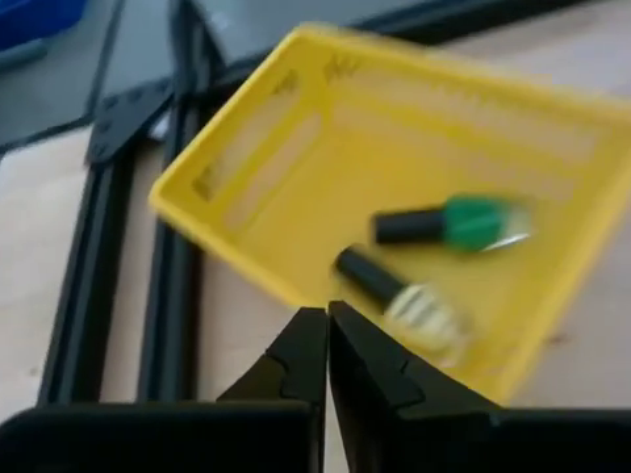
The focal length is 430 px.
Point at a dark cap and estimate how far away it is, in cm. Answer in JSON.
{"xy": [379, 283], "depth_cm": 18.3}
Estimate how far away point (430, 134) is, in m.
0.198
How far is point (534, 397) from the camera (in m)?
0.155
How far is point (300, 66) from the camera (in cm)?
21.3
